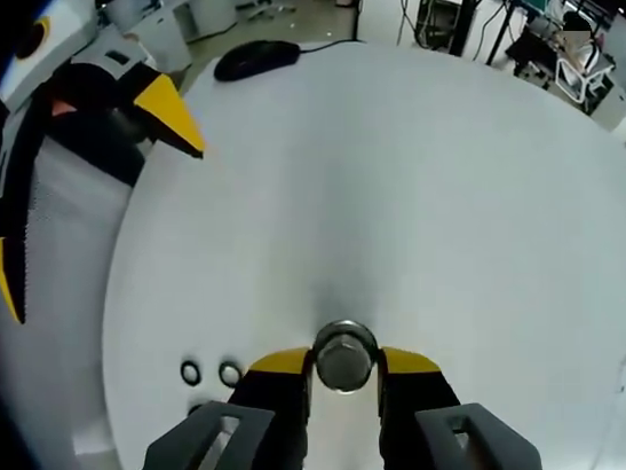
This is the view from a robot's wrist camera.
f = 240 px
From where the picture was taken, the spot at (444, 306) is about 13.6 cm away.
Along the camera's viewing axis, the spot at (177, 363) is 14.2 cm out.
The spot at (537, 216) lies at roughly 14.7 cm from the camera.
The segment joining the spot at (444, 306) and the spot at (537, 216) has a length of 13.2 cm.
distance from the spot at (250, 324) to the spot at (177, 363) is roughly 7.1 cm
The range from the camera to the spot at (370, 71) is 23.2 cm.
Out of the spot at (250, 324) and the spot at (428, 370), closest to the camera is the spot at (428, 370).
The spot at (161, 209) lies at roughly 19.4 cm from the camera.
